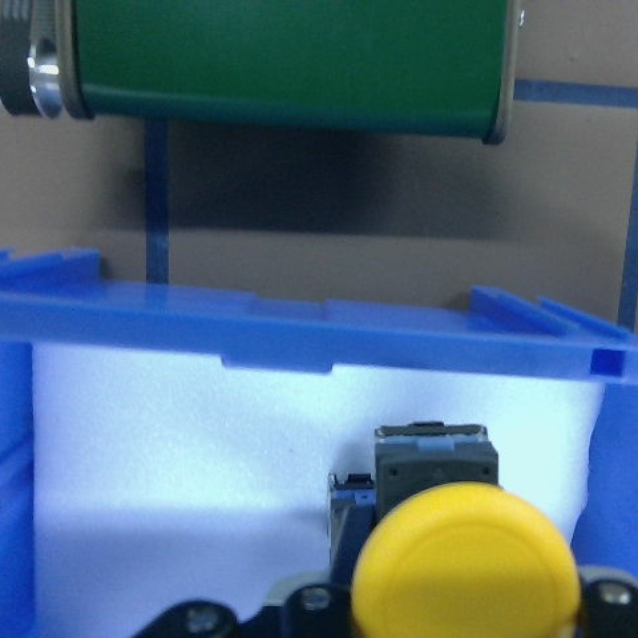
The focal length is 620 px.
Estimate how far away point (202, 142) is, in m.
0.28
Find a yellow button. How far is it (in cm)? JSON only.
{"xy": [463, 561], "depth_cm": 11.8}
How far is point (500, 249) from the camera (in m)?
0.31
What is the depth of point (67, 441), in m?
0.27
